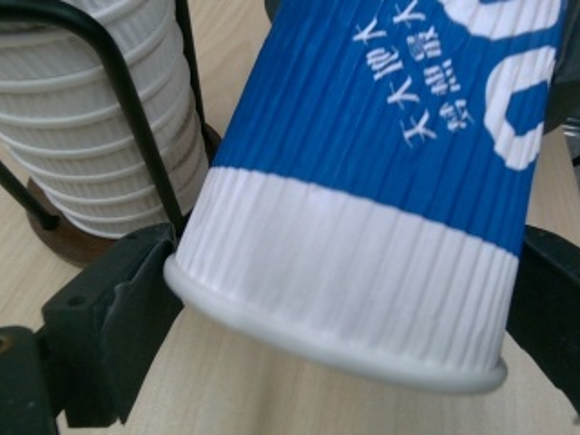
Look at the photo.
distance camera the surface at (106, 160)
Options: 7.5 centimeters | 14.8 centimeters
14.8 centimeters
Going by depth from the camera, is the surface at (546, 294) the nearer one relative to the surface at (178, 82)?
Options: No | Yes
Yes
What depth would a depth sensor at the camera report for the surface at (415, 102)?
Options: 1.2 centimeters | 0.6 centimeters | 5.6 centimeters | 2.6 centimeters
5.6 centimeters
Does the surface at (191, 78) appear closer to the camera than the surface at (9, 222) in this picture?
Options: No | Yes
Yes
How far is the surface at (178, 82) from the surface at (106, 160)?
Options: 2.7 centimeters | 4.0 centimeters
4.0 centimeters
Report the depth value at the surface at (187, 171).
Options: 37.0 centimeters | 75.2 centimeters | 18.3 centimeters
18.3 centimeters
